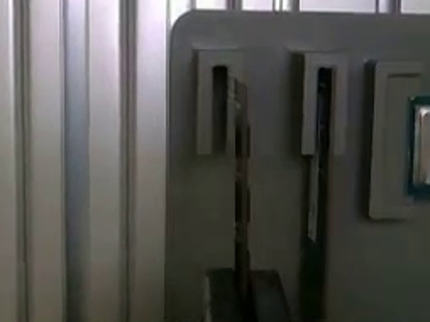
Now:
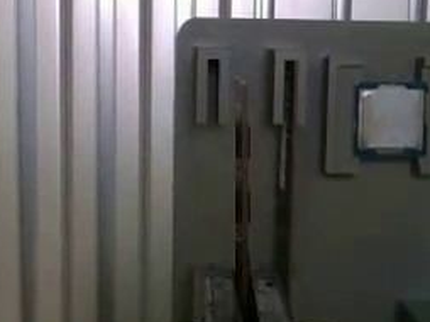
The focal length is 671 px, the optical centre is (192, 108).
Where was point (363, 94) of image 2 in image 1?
[420, 112]
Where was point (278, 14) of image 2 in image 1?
[304, 5]
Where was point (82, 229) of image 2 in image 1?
[44, 290]
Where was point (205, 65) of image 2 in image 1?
[209, 74]
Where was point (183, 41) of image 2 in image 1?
[179, 41]
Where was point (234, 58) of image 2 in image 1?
[247, 64]
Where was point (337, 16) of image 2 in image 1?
[381, 7]
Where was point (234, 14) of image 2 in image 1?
[246, 5]
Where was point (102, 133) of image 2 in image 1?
[70, 162]
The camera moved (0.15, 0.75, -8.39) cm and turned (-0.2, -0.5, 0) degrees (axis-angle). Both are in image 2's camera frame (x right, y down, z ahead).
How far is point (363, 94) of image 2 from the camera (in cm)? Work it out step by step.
Match in image 1: (420, 112)
Lens distortion: small
Without the rotation = (420, 112) rotated by (0.2, 0.5, 0) degrees = (427, 110)
Shift in x = 427 - 363 = 64 px
Pixels from centre = 427 - 192 = 235 px
Depth = (focal length * move right - pixels from centre * move ahead) / shift = (671 * 0.15 - 235 * (-8.39)) / 64 = (100.65 - (-1971.65)) / 64 = 2072.3 / 64 = 32.4 cm
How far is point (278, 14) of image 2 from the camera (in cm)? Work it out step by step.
Match in image 1: (304, 5)
Lens distortion: small
Without the rotation = (304, 5) rotated by (0.2, 0.5, 0) degrees = (310, 2)
Shift in x = 310 - 278 = 32 px
Pixels from centre = 310 - 192 = 118 px
Depth = (focal length * move right - pixels from centre * move ahead) / shift = (671 * 0.15 - 118 * (-8.39)) / 32 = (100.65 - (-990.02)) / 32 = 1090.67 / 32 = 34.1 cm
